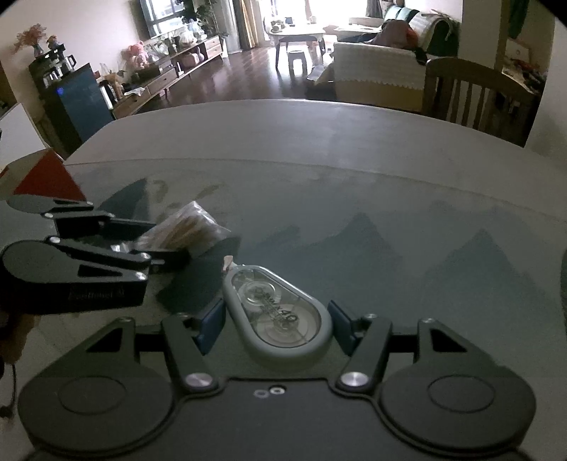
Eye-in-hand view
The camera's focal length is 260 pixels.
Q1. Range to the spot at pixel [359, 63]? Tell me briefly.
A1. From the viewpoint of this photo, the spot at pixel [359, 63] is 128.6 centimetres away.

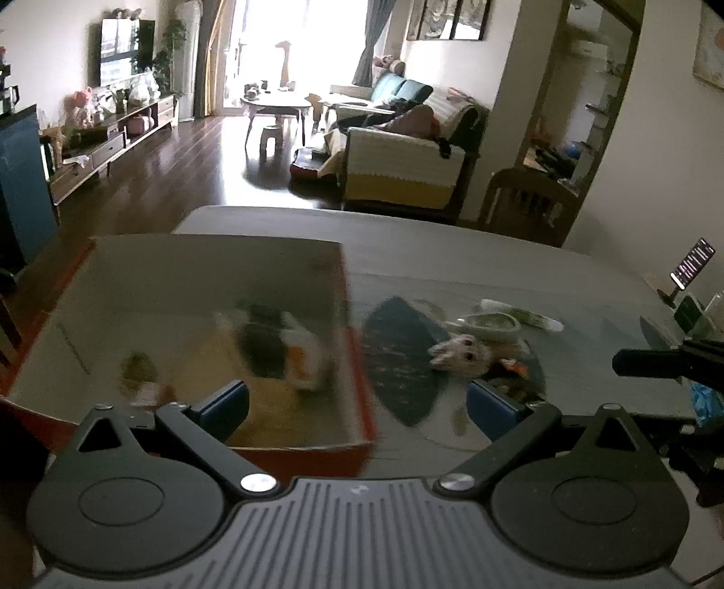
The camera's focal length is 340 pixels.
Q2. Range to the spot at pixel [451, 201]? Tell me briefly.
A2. From the viewpoint of this photo, the spot at pixel [451, 201] is 204.2 centimetres away.

